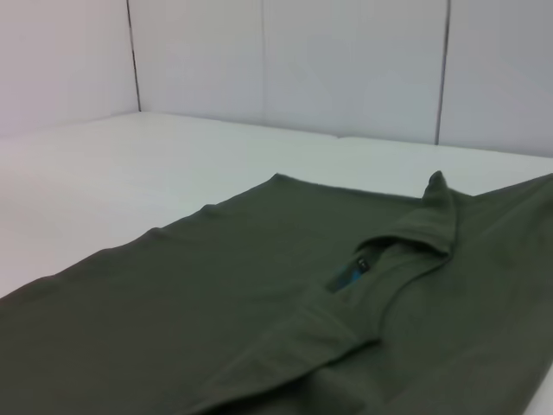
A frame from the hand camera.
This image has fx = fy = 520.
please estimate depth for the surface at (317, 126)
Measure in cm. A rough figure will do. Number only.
110
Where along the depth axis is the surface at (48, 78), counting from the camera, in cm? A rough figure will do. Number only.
115
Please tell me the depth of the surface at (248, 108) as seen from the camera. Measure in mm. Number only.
1184
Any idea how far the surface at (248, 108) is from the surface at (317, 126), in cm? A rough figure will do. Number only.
18
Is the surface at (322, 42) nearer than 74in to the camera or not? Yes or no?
Yes
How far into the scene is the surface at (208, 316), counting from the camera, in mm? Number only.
419
